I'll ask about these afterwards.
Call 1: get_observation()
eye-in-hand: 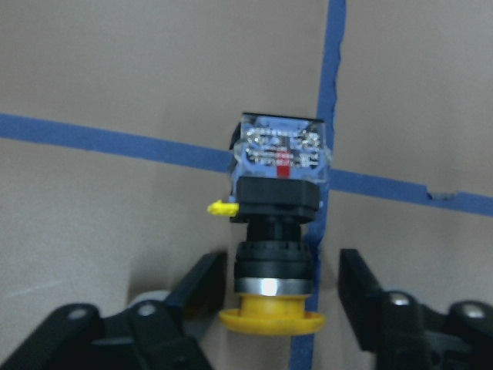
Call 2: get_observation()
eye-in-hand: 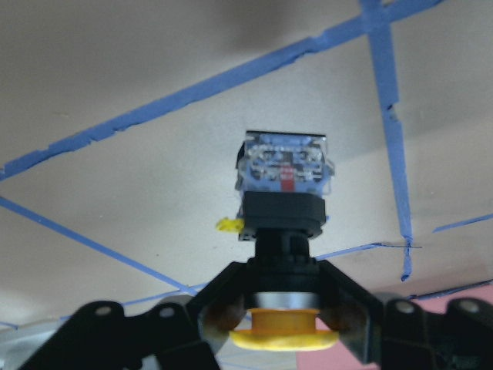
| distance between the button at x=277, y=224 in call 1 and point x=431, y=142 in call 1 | 10cm |
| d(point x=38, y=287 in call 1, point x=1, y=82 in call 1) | 9cm |
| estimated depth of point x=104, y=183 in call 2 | 22cm |
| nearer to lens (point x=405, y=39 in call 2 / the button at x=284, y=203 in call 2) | the button at x=284, y=203 in call 2 |
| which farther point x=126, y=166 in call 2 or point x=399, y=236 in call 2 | point x=399, y=236 in call 2 |
